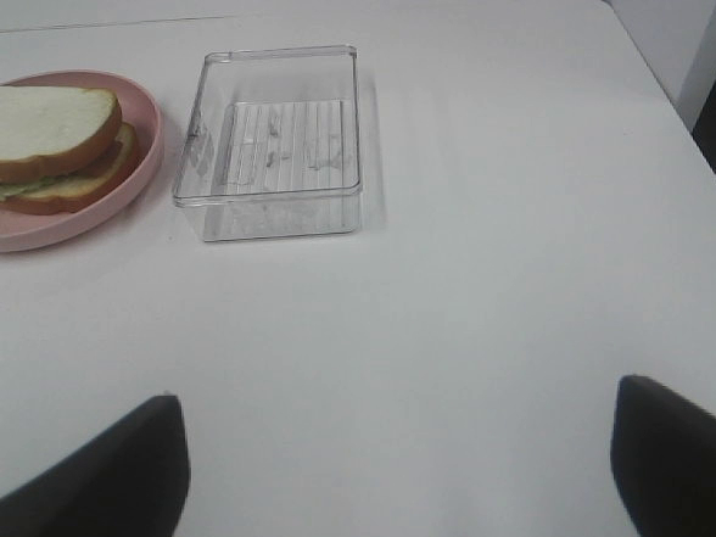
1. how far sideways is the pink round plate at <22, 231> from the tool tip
251 millimeters left
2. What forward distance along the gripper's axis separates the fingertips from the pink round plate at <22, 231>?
316 millimeters
